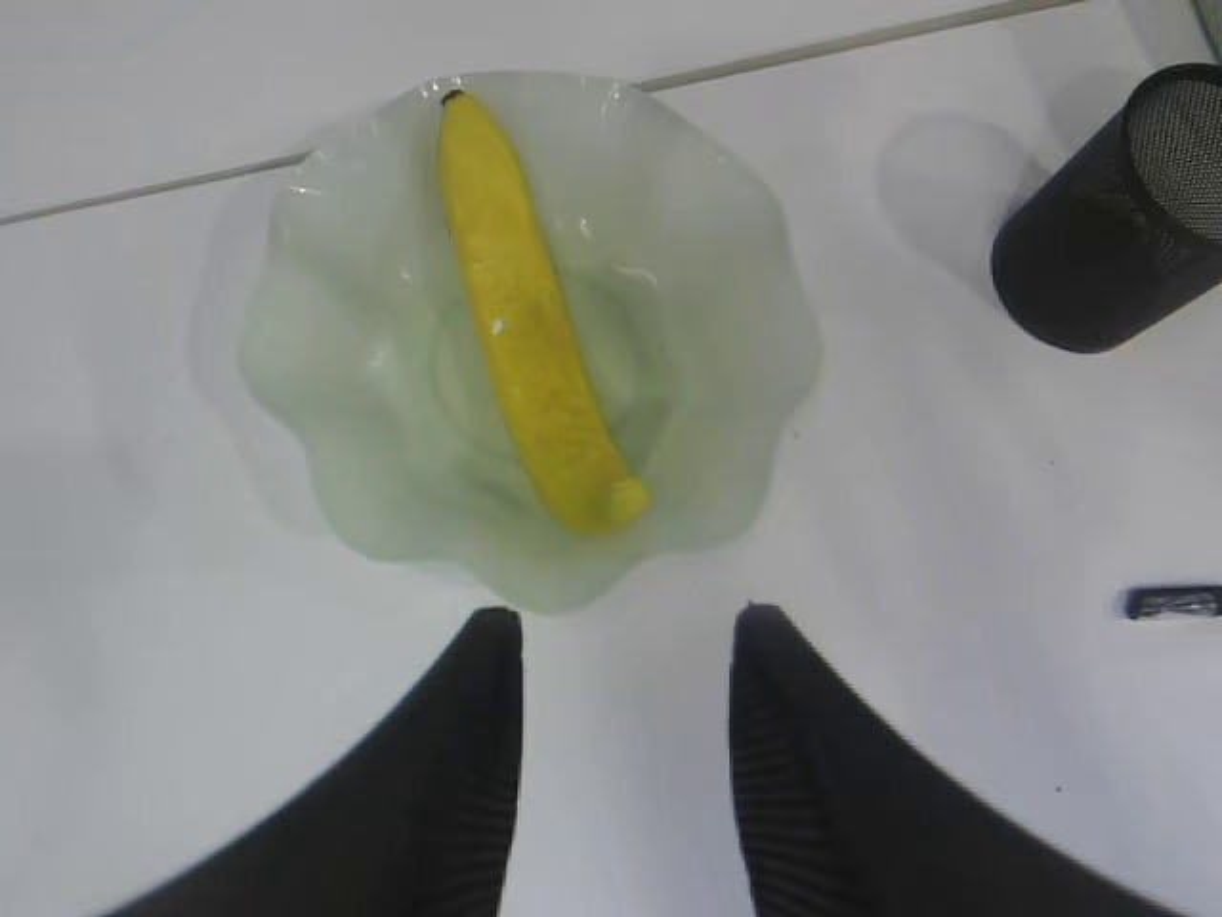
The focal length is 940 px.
<question>The spot occupied by the pale green plate at (669, 239) is where the banana at (583, 478) needs to end up; what move in the camera's left/right, up/down and forward/back directions gets it there? Answer in millimeters. Count right and down and forward as positive.</question>
<answer>35, -101, 73</answer>
<question>Does the width of the pale green plate at (669, 239) exceed 90mm?</question>
<answer>Yes.</answer>
<question>Is the 20mm opening of the gripper wide enough for the banana?</question>
<answer>No.</answer>
